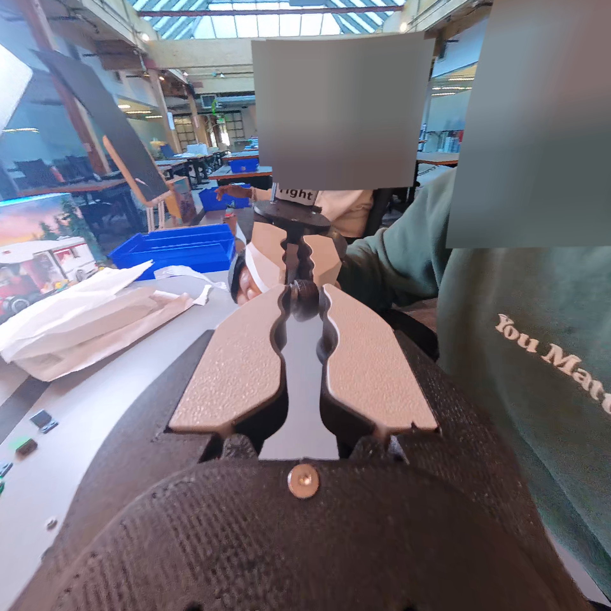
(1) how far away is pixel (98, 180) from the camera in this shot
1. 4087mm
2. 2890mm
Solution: 2
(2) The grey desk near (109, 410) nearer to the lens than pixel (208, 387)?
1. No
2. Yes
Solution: 1
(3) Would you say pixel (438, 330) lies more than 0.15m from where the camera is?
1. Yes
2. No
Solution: 1
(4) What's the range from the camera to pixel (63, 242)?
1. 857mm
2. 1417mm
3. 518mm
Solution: 3
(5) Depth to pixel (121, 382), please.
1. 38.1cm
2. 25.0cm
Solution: 1
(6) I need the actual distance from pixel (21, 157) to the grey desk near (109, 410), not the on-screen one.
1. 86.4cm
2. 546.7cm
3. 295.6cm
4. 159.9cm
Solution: 2
